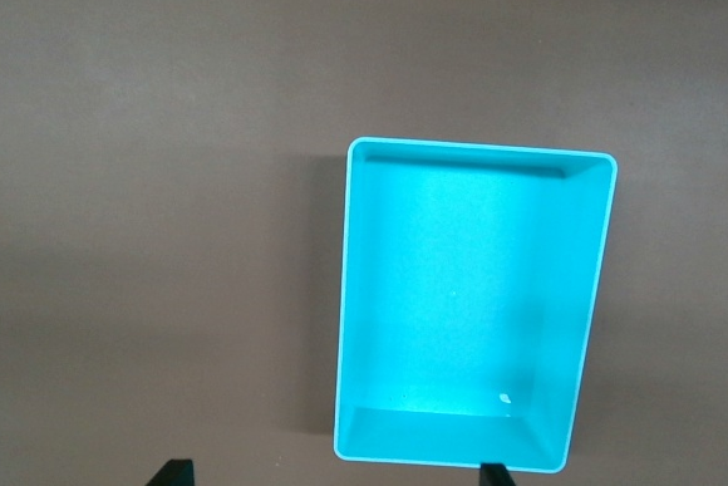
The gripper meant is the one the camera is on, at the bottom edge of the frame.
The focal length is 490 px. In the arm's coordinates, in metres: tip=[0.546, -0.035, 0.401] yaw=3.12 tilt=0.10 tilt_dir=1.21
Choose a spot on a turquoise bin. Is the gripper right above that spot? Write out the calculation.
Turquoise bin: pixel (475, 241)
Going straight down, the gripper lands at: (371, 275)
Offset right in the image ≈ 0.117 m
Offset up in the image ≈ 0.038 m
Image right, in the arm's axes = (cos(yaw), sin(yaw)) = (cos(3.12), sin(3.12)) = (-1.000, 0.022)
Image up, in the arm's axes = (-sin(yaw), cos(yaw)) = (-0.022, -1.000)
Move = offset right × image right + offset up × image up = 0.117 × (-1.000, 0.022) + 0.038 × (-0.022, -1.000) = (-0.118, -0.035) m
New position = tip + move = (0.546, -0.035) + (-0.118, -0.035) = (0.428, -0.070) m
Length of the move = √((-0.118)² + (-0.035)²) = 0.123 m
Lined up (within 0.02 m)? 0.123 ≥ 0.02, so no
